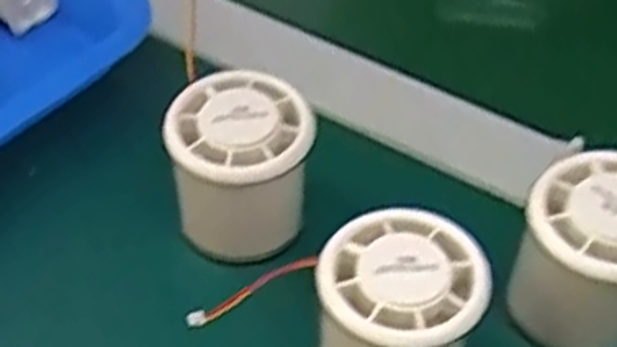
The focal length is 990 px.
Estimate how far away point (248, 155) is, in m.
0.384
